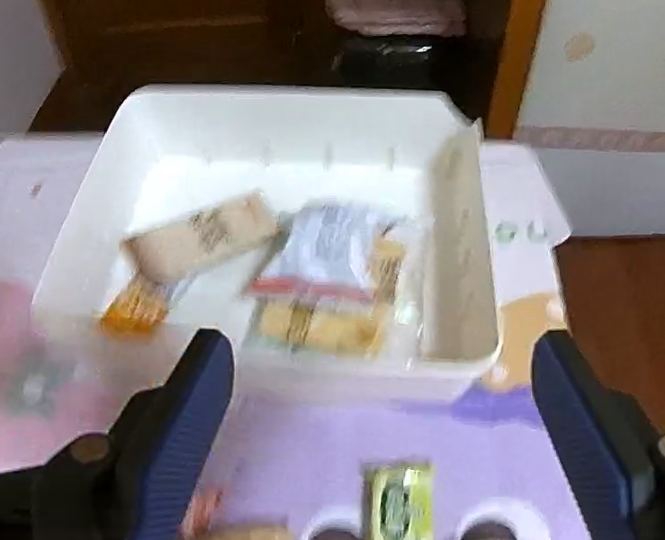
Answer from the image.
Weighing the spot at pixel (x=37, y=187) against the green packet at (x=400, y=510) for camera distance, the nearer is the green packet at (x=400, y=510).
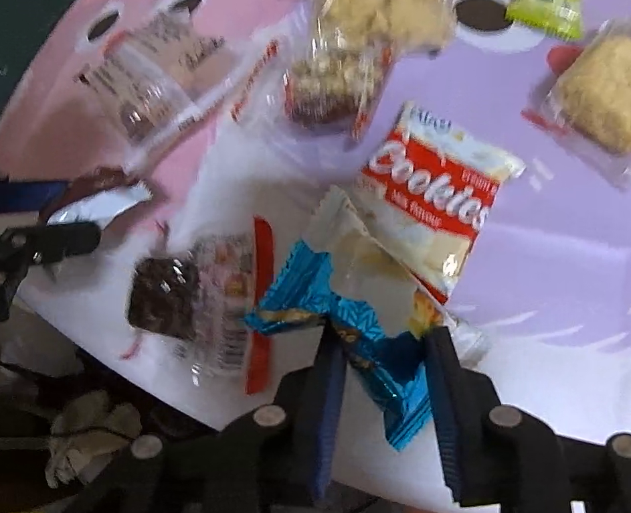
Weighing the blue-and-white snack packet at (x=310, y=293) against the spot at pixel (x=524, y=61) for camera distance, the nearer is the blue-and-white snack packet at (x=310, y=293).
